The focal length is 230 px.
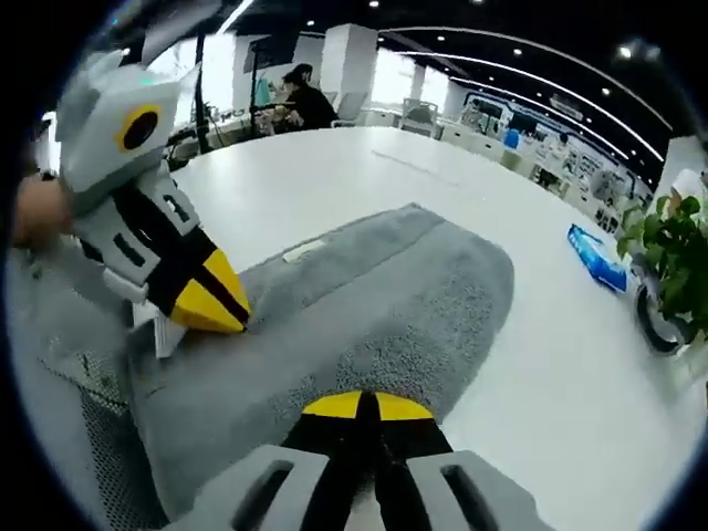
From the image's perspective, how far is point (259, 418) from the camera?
0.10 meters

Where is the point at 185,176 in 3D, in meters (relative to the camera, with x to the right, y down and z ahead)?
(-0.433, -0.255, 0.403)

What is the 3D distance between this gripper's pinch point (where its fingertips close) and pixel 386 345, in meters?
0.02

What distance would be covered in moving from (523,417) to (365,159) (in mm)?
540

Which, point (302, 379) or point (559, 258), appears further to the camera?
point (559, 258)

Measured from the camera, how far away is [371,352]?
0.13 meters

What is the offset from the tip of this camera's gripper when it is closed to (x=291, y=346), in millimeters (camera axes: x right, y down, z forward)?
(-53, -17, 1)

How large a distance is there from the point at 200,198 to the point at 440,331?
1.322ft

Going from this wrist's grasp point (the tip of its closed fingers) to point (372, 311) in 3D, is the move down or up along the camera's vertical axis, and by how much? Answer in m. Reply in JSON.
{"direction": "up", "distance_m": 0.036}

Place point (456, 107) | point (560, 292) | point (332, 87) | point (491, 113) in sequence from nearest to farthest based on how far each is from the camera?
point (560, 292)
point (332, 87)
point (491, 113)
point (456, 107)

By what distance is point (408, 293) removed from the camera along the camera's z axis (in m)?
0.16

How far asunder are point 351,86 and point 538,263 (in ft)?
13.43

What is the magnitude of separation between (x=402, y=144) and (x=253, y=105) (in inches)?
56.27

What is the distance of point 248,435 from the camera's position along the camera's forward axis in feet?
0.30

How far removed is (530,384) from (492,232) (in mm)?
234

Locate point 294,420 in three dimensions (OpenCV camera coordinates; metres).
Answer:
(-0.034, 0.070, 0.099)

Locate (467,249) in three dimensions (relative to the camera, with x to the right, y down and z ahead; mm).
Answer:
(100, -30, 206)

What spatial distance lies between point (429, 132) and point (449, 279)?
2.81 meters

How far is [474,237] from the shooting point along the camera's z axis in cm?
22.4

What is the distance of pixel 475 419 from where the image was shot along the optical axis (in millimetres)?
120

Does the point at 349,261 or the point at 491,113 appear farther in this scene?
the point at 491,113

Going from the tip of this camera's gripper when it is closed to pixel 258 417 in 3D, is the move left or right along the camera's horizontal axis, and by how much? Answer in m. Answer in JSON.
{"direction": "left", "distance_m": 0.066}

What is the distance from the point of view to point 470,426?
4.60 inches

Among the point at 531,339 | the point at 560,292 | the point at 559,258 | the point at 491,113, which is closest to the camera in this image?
the point at 531,339

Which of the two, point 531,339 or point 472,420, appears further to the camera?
point 531,339

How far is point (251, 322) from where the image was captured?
140 millimetres

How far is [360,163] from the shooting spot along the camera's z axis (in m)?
0.46
